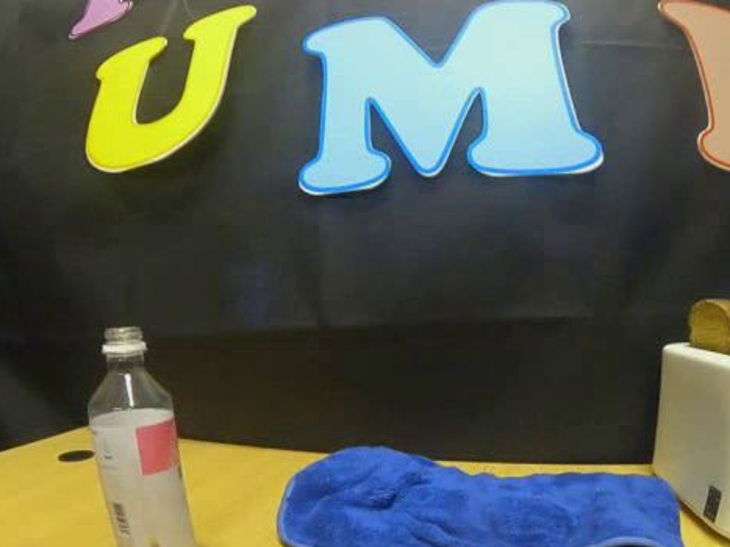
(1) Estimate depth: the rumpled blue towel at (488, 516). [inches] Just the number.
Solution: 13.2
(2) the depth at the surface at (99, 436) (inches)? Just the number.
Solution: 11.0
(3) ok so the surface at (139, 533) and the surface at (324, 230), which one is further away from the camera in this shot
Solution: surface at (324, 230)
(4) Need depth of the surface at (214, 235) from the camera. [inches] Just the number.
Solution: 25.9
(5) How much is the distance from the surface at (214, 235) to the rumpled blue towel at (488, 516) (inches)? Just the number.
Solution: 20.5
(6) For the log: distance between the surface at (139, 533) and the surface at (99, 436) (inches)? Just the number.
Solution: 3.2
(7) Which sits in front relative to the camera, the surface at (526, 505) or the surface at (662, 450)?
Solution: surface at (526, 505)
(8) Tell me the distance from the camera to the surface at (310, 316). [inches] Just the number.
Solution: 23.9
